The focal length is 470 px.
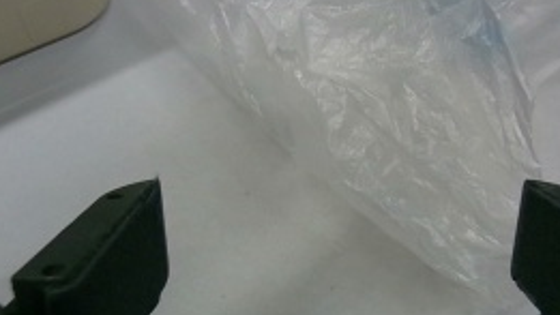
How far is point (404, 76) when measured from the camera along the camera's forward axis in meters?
0.219

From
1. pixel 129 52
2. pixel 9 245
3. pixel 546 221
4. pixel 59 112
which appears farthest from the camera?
pixel 129 52

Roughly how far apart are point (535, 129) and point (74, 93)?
20.2 centimetres

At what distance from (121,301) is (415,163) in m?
0.141

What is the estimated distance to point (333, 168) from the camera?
18.6 cm

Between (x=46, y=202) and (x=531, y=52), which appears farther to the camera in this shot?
(x=531, y=52)

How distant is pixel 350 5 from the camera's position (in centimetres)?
24.1

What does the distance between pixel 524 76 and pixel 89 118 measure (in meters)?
0.203

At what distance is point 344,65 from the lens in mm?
219

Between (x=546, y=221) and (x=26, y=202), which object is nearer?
(x=546, y=221)

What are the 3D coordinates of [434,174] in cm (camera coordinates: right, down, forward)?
(6.3, 0.7, 18.7)

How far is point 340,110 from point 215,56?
0.063 m

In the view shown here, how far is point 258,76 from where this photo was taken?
0.695ft

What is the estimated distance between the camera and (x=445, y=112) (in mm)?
208

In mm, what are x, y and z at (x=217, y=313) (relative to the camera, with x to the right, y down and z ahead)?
(-20, 51, 150)

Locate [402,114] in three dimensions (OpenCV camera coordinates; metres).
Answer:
(0.054, -0.019, 0.205)

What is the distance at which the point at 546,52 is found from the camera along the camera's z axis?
23.8cm

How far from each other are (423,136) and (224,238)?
96 mm

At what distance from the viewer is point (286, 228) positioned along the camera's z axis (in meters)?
0.170

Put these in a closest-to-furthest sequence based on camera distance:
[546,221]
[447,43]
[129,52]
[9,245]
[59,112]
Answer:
[546,221]
[9,245]
[59,112]
[129,52]
[447,43]

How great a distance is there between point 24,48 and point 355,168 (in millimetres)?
148

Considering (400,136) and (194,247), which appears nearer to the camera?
(194,247)

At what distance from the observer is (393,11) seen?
242mm
